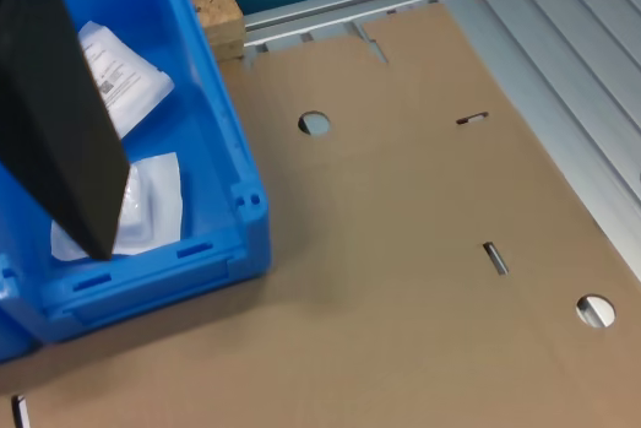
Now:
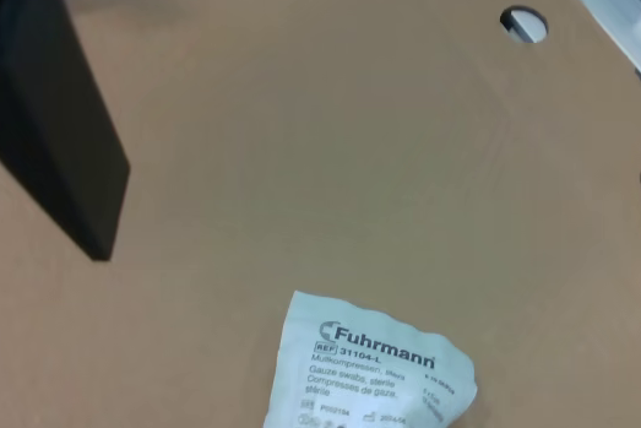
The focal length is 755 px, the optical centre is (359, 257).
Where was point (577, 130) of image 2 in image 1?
[634, 405]
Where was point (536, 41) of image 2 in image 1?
[605, 324]
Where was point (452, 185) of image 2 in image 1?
out of view
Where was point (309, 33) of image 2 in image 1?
[429, 319]
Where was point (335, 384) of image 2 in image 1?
out of view
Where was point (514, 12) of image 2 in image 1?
[589, 298]
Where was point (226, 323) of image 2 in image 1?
out of view
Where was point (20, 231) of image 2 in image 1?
out of view
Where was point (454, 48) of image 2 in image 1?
[538, 331]
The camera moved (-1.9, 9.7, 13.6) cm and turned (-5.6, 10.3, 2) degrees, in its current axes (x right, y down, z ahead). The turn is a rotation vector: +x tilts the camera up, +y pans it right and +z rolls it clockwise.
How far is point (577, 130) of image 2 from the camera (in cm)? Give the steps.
Match in image 1: (634, 405)
Lens distortion: small
Corrected for the turn = (634, 405) rotated by (5.6, -10.3, -2) degrees = (489, 318)
Disparity in y = 318 - 130 = 188 px
Pixels from centre = 318 - 257 = 61 px
Depth = (focal length * move down - pixels from centre * move ahead) / disparity = (755 * 9.7 - 61 * 13.6) / 188 = (7323.5 - 829.6) / 188 = 6493.9 / 188 = 34.5 cm
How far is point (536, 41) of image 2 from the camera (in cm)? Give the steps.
Match in image 1: (605, 324)
Lens distortion: small
Corrected for the turn = (605, 324) rotated by (5.6, -10.3, -2) degrees = (462, 243)
Disparity in y = 243 - 41 = 202 px
Pixels from centre = 243 - 257 = -14 px
Depth = (focal length * move down - pixels from centre * move ahead) / disparity = (755 * 9.7 - (-14) * 13.6) / 202 = (7323.5 - (-190.4)) / 202 = 7513.9 / 202 = 37.2 cm
